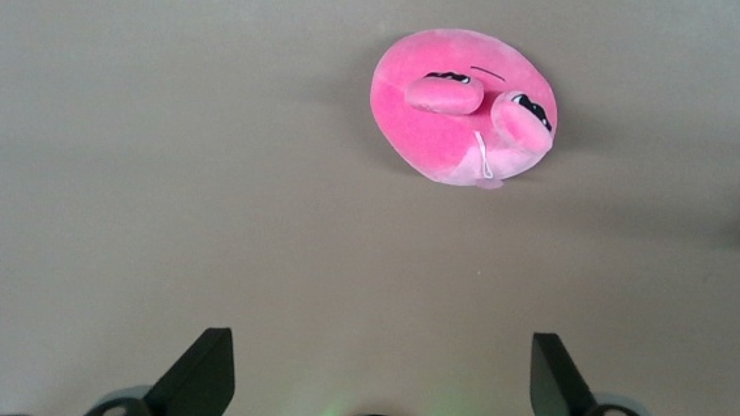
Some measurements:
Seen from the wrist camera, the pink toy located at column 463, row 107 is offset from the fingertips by 5cm right.
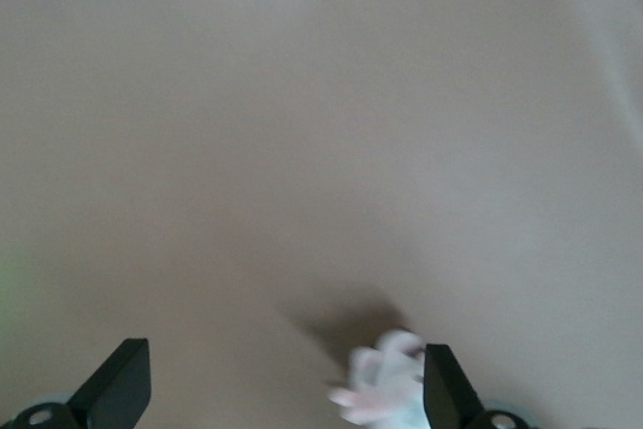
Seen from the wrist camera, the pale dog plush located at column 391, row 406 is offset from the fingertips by 10cm right.
